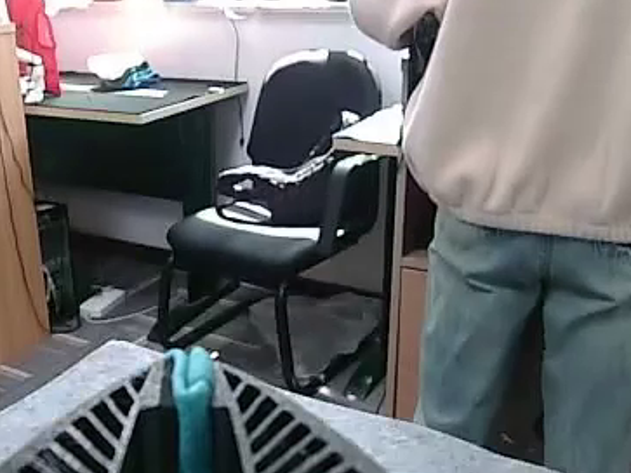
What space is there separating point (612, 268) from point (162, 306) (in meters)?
1.567

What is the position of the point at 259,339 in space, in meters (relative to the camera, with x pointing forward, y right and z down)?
(2.458, -0.173, 0.322)

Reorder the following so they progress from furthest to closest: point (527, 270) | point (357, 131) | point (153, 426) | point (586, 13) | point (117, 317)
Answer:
point (117, 317) > point (357, 131) > point (527, 270) > point (586, 13) > point (153, 426)

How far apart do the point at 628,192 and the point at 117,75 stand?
1.941m

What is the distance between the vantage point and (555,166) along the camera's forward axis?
105.9 cm

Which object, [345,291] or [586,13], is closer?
[586,13]

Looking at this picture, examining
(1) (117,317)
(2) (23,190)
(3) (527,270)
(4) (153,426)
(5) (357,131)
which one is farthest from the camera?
(1) (117,317)

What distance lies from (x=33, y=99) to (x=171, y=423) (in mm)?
2441

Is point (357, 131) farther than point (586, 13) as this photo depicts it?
Yes

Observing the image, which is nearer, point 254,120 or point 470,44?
point 470,44

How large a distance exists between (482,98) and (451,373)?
0.424 metres

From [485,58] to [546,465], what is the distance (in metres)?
0.611

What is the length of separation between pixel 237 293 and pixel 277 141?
1.820 feet

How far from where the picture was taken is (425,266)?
4.618 ft

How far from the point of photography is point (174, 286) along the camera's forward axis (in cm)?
273.0

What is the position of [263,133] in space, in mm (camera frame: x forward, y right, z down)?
(2484, -163, -325)

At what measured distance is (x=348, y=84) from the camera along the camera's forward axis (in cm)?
236.2

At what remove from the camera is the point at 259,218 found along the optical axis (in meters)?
2.294

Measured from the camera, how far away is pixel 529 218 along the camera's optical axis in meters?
1.093

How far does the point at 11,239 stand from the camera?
2227 millimetres

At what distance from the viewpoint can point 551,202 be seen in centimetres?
107.7

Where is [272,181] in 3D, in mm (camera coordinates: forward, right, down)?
(2288, -125, -158)

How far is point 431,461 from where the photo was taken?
0.677 m
